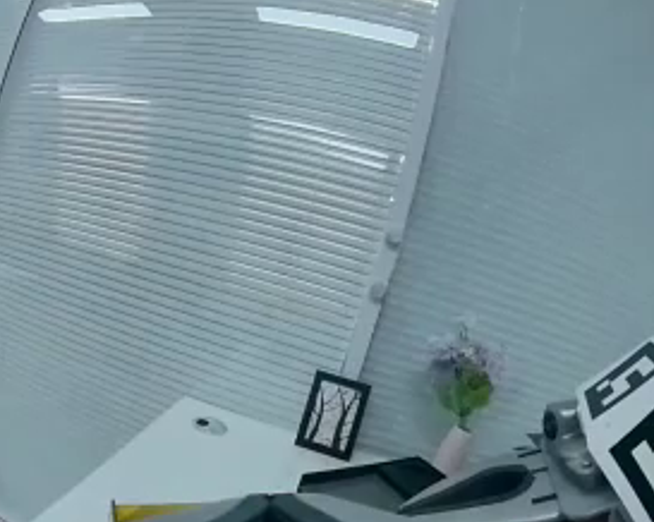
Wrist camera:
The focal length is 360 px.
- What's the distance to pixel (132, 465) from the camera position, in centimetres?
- 40.8cm
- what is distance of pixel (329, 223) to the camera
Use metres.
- 0.727m
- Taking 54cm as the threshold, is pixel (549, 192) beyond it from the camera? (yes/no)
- yes
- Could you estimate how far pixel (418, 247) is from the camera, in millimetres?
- 721mm
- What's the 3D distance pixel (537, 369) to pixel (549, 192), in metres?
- 0.363m
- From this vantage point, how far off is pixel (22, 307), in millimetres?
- 738mm
